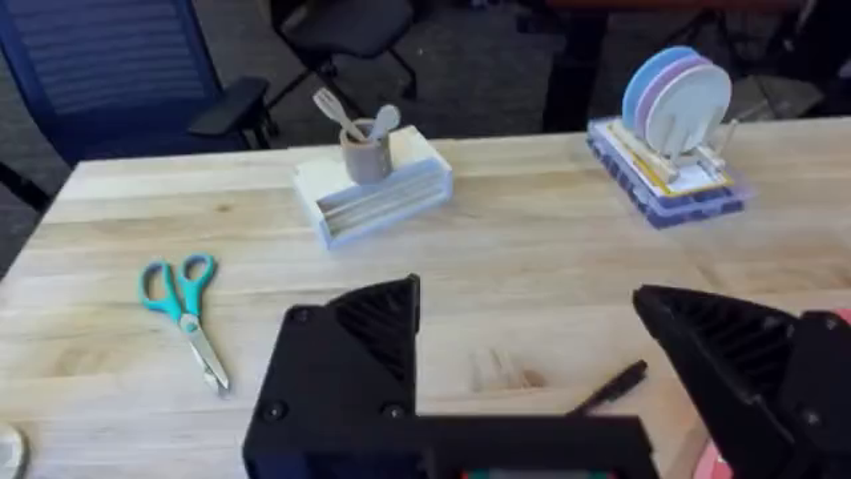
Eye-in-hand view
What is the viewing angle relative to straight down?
41 deg
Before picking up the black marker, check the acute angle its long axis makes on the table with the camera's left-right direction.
33 deg
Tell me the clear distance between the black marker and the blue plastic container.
8 inches
